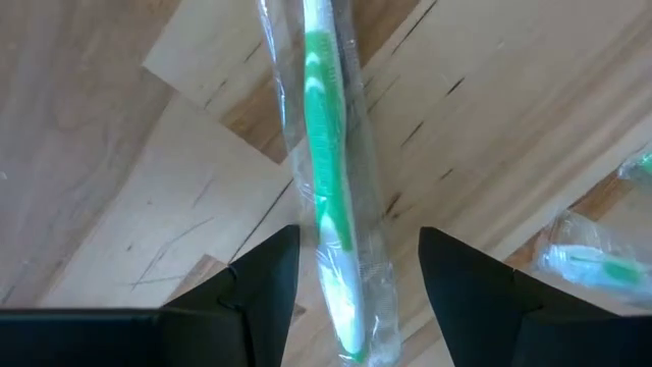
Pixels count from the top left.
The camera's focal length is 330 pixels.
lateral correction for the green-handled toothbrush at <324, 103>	left
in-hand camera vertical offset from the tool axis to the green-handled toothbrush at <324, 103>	5 cm up
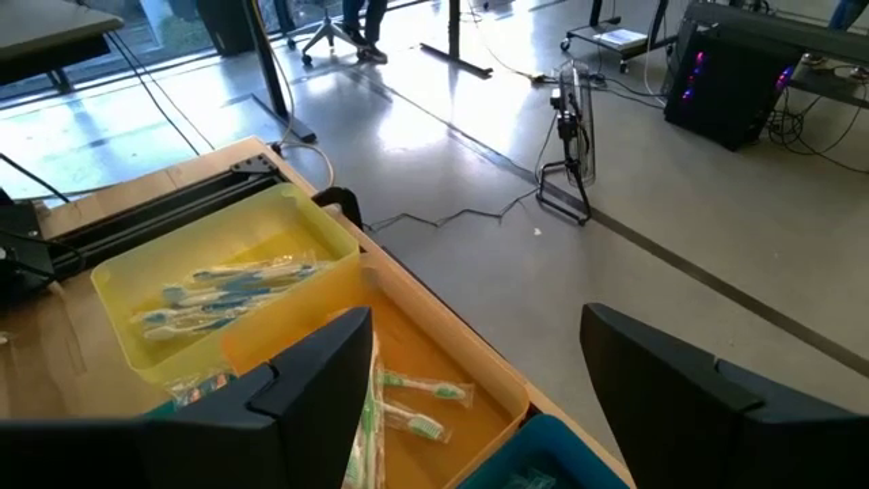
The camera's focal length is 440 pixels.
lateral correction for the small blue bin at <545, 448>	right
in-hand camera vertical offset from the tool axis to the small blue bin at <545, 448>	24 cm down
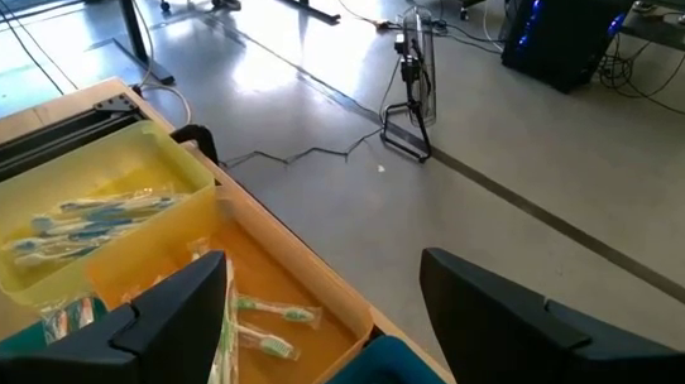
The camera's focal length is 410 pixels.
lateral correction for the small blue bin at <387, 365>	right
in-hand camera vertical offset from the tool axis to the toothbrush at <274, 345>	23 cm down
